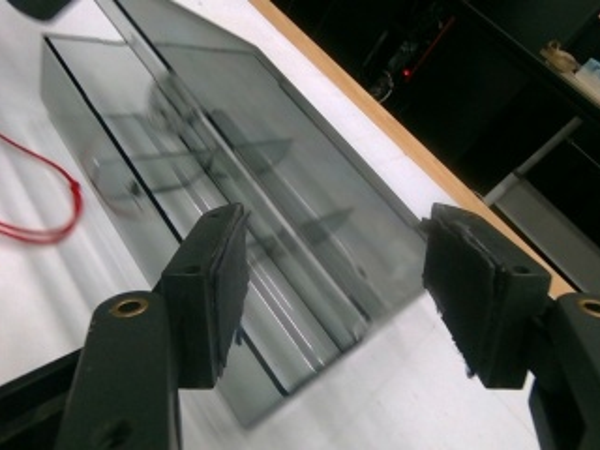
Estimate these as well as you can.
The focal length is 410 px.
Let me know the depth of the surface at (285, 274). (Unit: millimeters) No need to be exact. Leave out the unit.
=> 202
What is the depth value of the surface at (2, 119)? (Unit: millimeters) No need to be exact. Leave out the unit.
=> 193
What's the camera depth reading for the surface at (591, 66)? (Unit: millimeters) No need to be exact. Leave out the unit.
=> 1037
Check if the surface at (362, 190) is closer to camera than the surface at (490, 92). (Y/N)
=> Y
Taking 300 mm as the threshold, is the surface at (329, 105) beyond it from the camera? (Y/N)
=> Y
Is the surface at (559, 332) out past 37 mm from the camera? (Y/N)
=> Y
